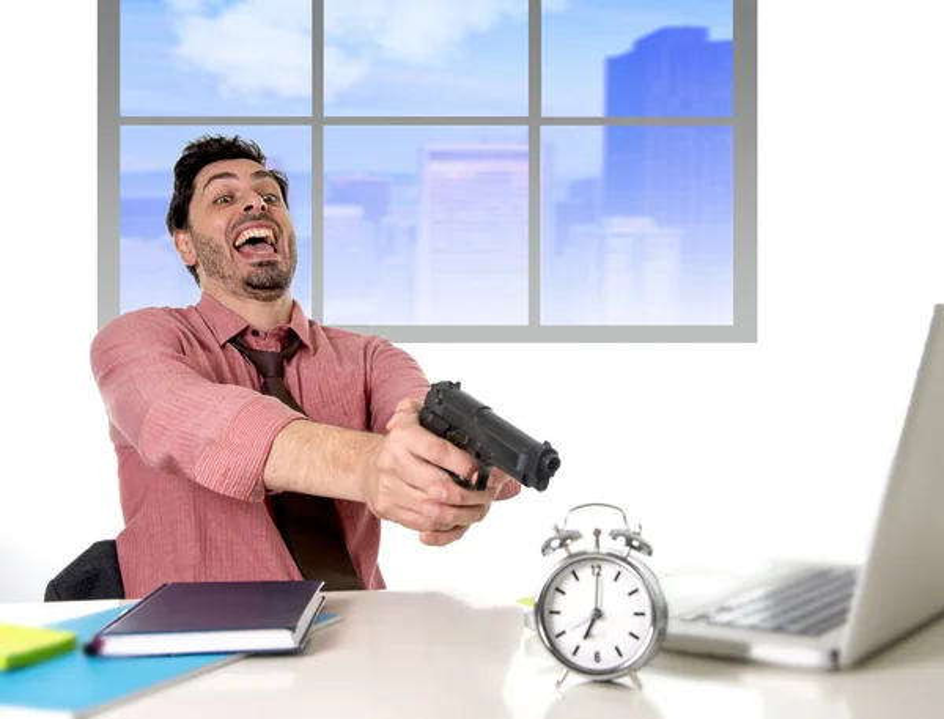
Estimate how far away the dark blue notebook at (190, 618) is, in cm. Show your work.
Endpoints: (104, 627), (314, 622)
Real size ≈ 22.1 cm
Size in pixels = sqrt((314 - 104)^2 + (627 - 622)^2) = 210 px
Focal length ≈ 1010 px
Depth = focal length * real size / size in pixels = 1010 * 22.1 / 210 = 106.3 cm
